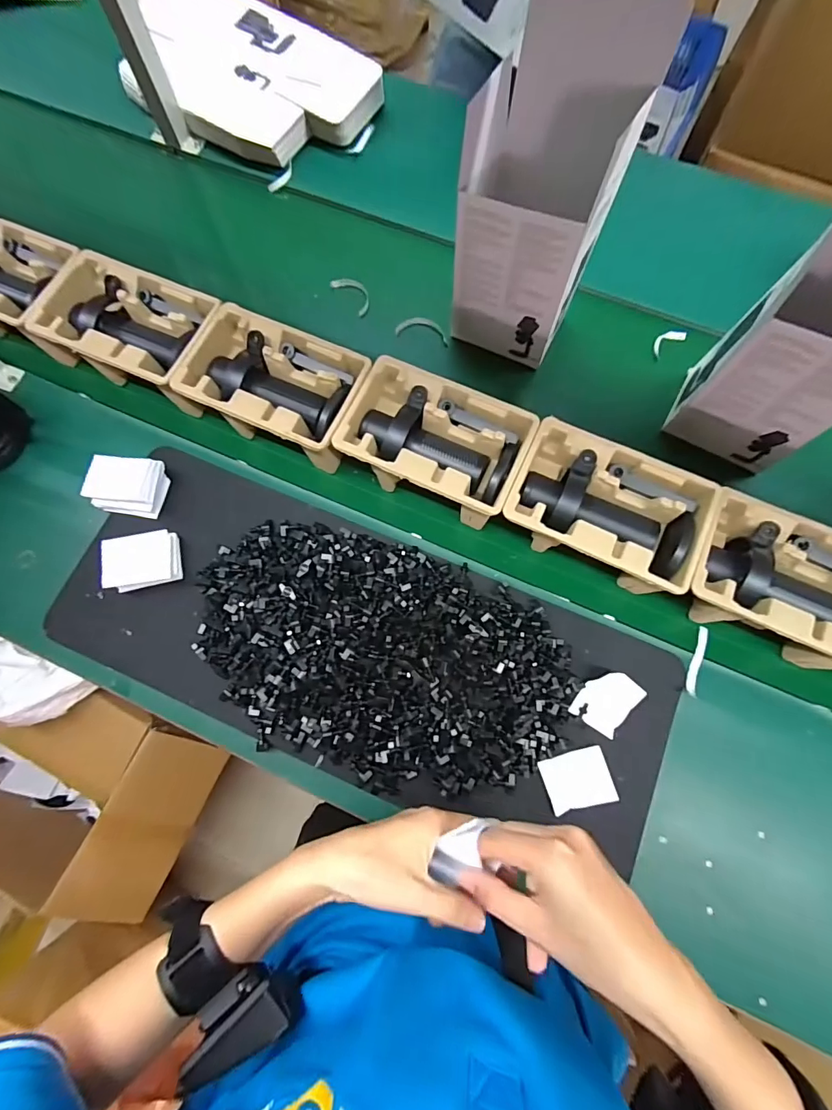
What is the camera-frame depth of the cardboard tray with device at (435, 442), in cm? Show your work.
Opposite edges: (350, 403), (516, 475)
Real size across the line of sight: about 24.1 cm
Size in pixels = sqrt((516 - 350)^2 + (475 - 403)^2) = 181 px
Focal length: about 460 px
Depth = focal length * real size / size in pixels = 460 * 24.1 / 181 = 61.2 cm
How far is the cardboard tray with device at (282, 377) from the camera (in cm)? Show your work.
Opposite edges: (169, 382), (340, 456)
Real size across the line of sight: about 26.1 cm
Size in pixels = sqrt((340 - 169)^2 + (456 - 382)^2) = 186 px
Depth = focal length * real size / size in pixels = 460 * 26.1 / 186 = 64.5 cm
